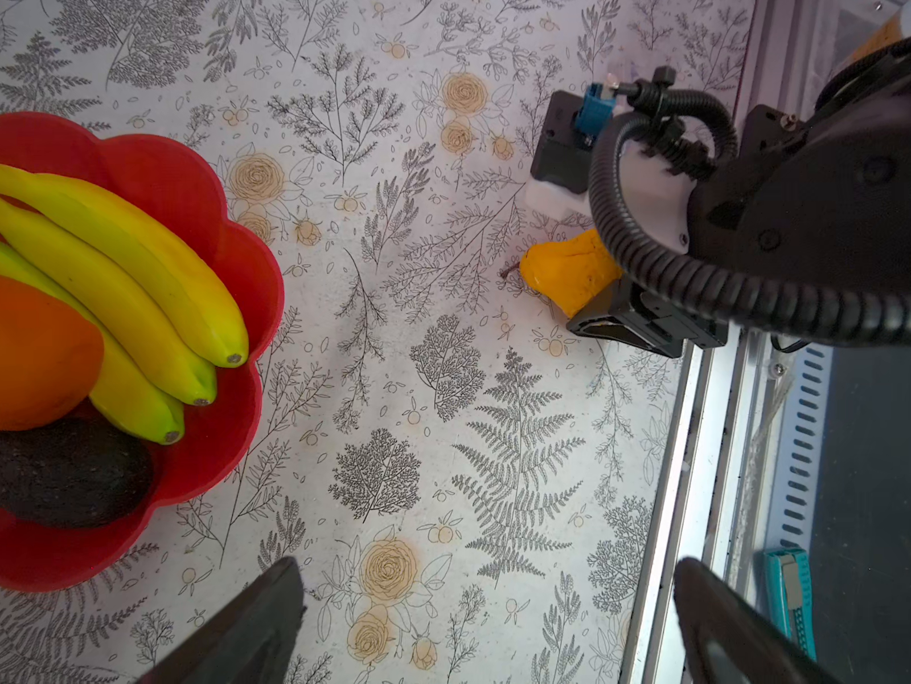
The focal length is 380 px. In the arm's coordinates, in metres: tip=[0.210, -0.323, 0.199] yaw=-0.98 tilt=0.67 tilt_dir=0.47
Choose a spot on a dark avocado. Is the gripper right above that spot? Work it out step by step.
Dark avocado: at (65, 473)
Going straight down, the gripper lands at: (466, 480)
Offset right in the picture ≈ -0.214 m
Offset up in the picture ≈ 0.012 m
Picture right, in the arm's axes = (cos(yaw), sin(yaw)) = (cos(-0.98), sin(-0.98)) = (0.557, -0.830)
Picture up, in the arm's axes = (-sin(yaw), cos(yaw)) = (0.830, 0.557)
Move = offset right * picture right + offset up * picture up = -0.214 * (0.557, -0.830) + 0.012 * (0.830, 0.557) = (-0.109, 0.184) m
Goal = tip + move = (0.210, -0.323) + (-0.109, 0.184) = (0.101, -0.139) m
Distance to move = sqrt((-0.109)^2 + 0.184^2) = 0.214 m
Lined up (within 0.02 m)? 0.214 >= 0.02, so no
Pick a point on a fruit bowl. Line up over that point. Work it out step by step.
Fruit bowl: at (46, 150)
Going straight down, the gripper lands at: (466, 480)
Offset right in the picture ≈ -0.259 m
Offset up in the picture ≈ 0.189 m
Picture right, in the arm's axes = (cos(yaw), sin(yaw)) = (cos(-0.98), sin(-0.98)) = (0.557, -0.830)
Picture up, in the arm's axes = (-sin(yaw), cos(yaw)) = (0.830, 0.557)
Move = offset right * picture right + offset up * picture up = -0.259 * (0.557, -0.830) + 0.189 * (0.830, 0.557) = (0.013, 0.320) m
Goal = tip + move = (0.210, -0.323) + (0.013, 0.320) = (0.223, -0.003) m
Distance to move = sqrt(0.013^2 + 0.320^2) = 0.320 m
Lined up before the move (within 0.02 m)? 0.320 >= 0.02, so no
